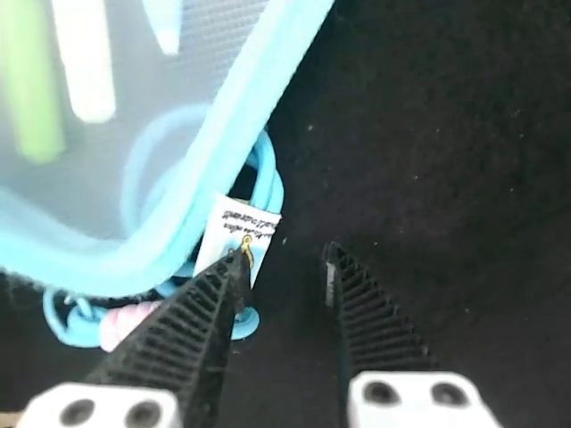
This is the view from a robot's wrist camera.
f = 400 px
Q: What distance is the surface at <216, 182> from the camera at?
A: 120 mm.
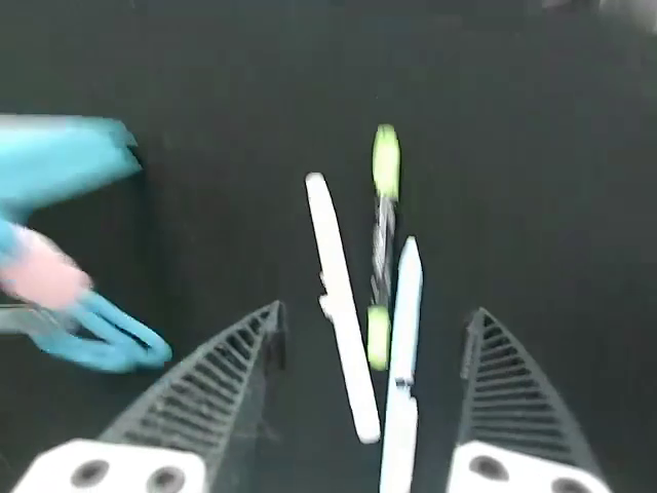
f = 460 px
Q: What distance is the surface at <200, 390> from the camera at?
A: 92 mm.
